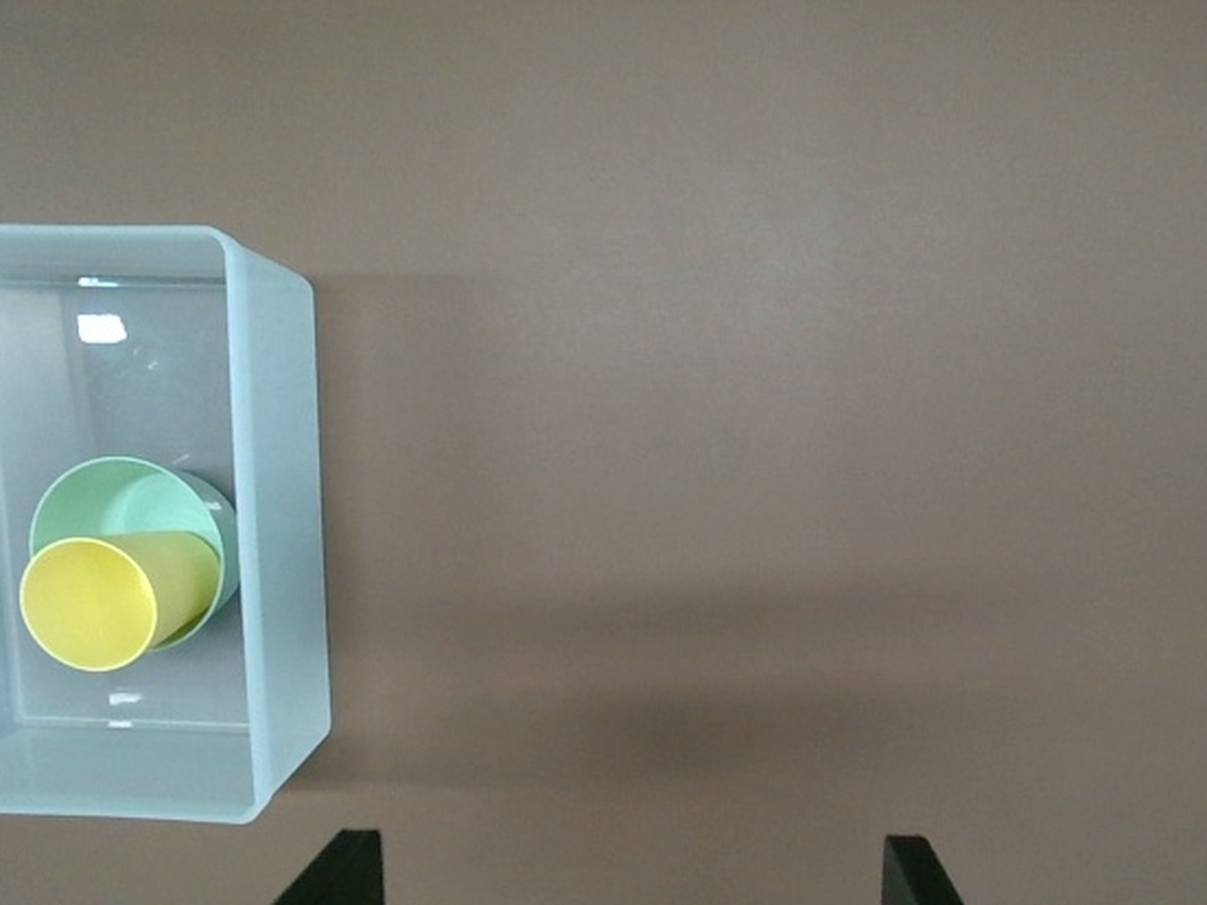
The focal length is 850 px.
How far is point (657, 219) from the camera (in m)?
0.514
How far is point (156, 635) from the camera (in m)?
0.475
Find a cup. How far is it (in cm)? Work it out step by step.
Position in the image: (103, 600)
Opposite edges: (116, 536), (126, 663)
Size in pixels = sqrt((126 - 116)**2 + (663 - 536)**2) = 127 px
Real size ~ 7.2 cm
Depth = focal length * real size / size in pixels = 850 * 7.2 / 127 = 48.2 cm
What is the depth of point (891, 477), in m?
0.528
